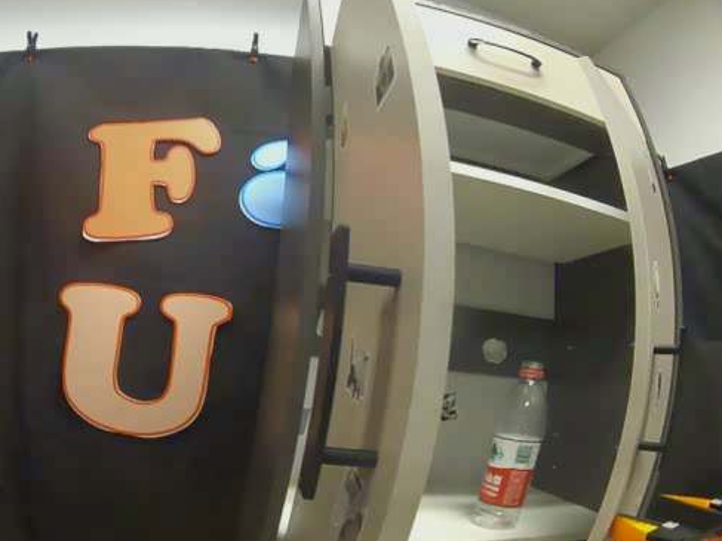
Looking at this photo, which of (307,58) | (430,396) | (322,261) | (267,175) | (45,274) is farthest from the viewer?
(267,175)

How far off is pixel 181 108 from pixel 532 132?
27.76 inches

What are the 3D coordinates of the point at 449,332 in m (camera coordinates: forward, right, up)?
(0.205, 0.040, -0.029)

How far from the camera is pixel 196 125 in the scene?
0.925 meters

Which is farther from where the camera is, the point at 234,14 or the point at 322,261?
the point at 234,14

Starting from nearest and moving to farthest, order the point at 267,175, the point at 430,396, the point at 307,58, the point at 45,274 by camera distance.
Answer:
the point at 430,396, the point at 307,58, the point at 45,274, the point at 267,175

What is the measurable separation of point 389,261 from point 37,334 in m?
0.777

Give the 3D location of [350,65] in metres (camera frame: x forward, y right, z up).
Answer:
(0.403, 0.009, 0.209)

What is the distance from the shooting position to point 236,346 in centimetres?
83.7

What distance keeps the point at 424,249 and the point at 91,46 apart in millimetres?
1140

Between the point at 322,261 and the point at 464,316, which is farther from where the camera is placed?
the point at 464,316

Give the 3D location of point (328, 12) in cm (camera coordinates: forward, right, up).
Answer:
(55.0, -0.1, 38.4)

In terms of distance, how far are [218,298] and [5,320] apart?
420 millimetres

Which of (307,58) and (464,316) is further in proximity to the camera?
(464,316)

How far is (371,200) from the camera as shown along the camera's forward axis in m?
0.316

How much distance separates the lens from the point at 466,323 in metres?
0.807

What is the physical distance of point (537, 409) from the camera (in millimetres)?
539

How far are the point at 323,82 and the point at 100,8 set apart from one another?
929mm

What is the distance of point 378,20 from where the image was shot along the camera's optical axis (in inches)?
11.47

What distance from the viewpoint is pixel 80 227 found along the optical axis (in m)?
0.794

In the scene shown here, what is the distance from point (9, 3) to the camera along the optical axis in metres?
0.889

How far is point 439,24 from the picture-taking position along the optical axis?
58.8 cm

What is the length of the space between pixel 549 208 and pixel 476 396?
1.220 feet
